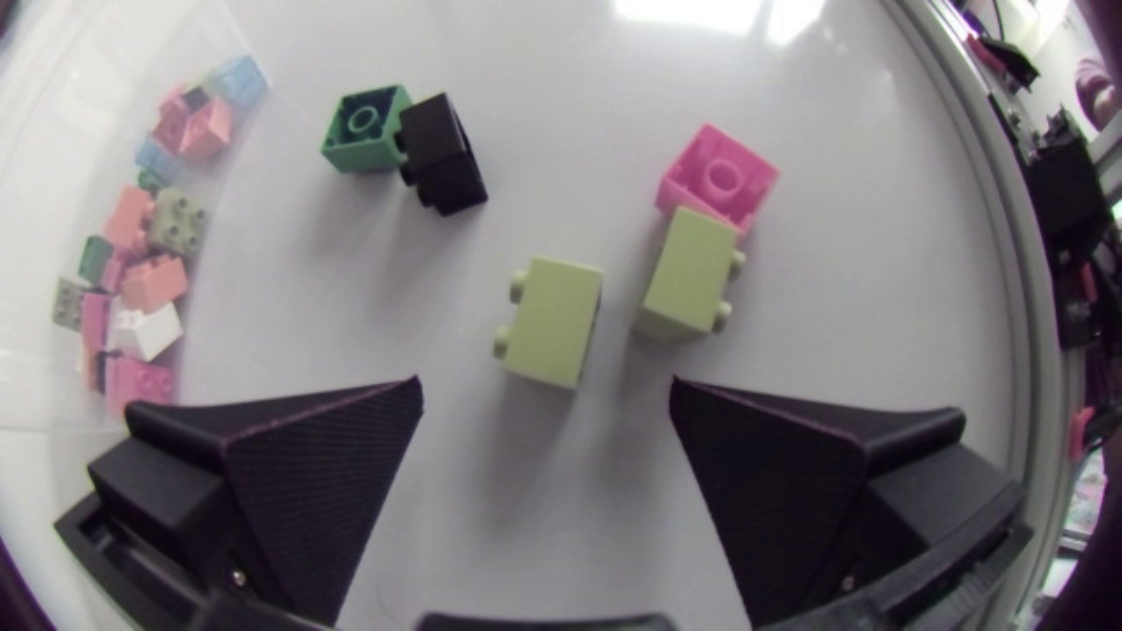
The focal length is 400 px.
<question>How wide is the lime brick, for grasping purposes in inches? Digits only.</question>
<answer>0.8</answer>
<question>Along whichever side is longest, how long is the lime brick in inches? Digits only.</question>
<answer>1.2</answer>
